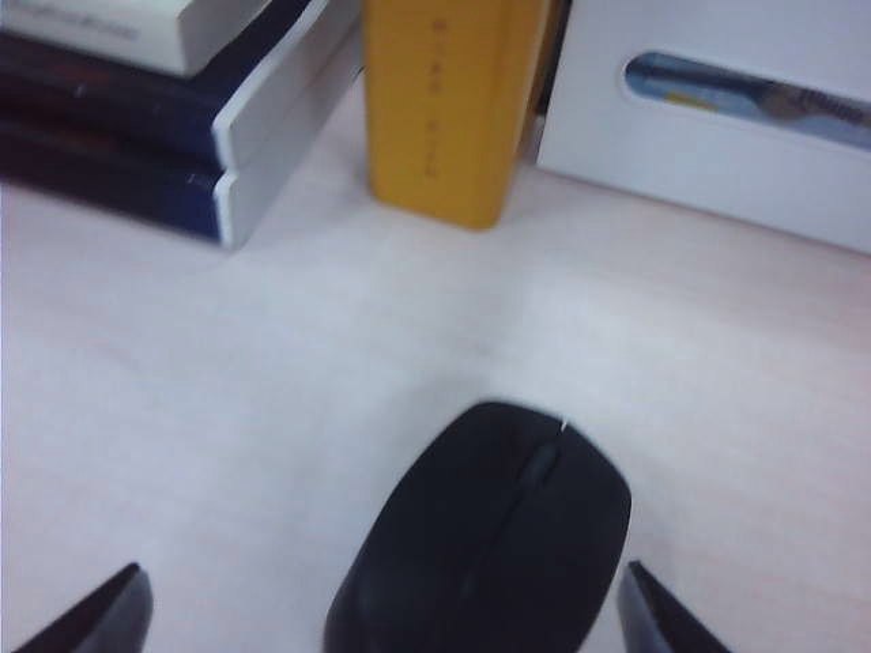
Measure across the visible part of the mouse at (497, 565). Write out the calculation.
Actual span ≈ 6.1 cm
Endpoints: (383, 505), (596, 618)
Span in pixels = √((596 - 383)² + (618 - 505)²) = 241 px
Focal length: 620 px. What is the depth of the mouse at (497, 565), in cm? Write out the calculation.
Distance = focal length · actual span / span in pixels = 620 · 6.1 / 241 = 15.7 cm
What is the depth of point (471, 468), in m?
0.174
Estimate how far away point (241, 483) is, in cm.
19.3
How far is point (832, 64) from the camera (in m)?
0.208
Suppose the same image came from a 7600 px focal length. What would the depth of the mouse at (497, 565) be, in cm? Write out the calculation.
Distance = focal length · actual span / span in pixels = 7600 · 6.1 / 241 = 192.4 cm
